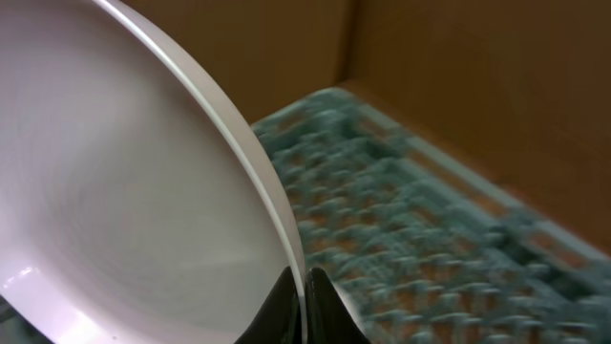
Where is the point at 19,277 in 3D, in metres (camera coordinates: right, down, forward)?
(-0.139, 0.052, 0.151)

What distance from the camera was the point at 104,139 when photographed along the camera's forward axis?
123 millimetres

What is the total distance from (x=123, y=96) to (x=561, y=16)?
504mm

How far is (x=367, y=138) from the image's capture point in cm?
51.0

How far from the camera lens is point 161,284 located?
0.143 meters

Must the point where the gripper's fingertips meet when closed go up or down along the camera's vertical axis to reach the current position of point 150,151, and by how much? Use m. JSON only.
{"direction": "up", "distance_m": 0.042}

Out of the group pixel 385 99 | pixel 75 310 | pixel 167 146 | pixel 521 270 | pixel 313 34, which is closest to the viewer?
pixel 167 146

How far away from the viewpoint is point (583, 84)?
400 mm

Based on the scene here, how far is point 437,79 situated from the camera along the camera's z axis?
54.7 centimetres

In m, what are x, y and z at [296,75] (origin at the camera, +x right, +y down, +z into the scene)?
(-0.013, -0.193, 0.629)

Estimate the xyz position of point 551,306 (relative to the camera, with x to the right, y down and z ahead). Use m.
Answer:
(0.303, 0.165, 0.373)

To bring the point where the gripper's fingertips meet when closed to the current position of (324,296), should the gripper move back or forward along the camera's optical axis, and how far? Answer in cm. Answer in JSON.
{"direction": "back", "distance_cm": 2.2}

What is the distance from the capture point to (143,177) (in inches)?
4.93

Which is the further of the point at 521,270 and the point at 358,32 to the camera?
the point at 358,32

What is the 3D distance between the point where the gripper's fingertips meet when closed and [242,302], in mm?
46

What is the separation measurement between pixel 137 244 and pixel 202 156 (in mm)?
66

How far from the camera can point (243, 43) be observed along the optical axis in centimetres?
50.3

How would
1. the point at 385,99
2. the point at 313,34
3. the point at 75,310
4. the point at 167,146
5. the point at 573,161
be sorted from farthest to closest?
the point at 385,99 → the point at 313,34 → the point at 573,161 → the point at 75,310 → the point at 167,146

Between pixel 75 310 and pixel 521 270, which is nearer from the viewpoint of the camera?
pixel 75 310

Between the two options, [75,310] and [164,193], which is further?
[75,310]

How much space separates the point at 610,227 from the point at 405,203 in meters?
0.305

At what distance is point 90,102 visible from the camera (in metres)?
0.116

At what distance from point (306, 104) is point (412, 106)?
23.2cm

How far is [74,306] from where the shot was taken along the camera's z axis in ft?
0.503

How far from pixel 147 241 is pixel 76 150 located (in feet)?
0.158

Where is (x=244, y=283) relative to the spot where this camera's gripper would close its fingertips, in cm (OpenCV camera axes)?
(-2.3, 1.0, 2.9)

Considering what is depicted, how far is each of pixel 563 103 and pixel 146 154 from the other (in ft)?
1.734
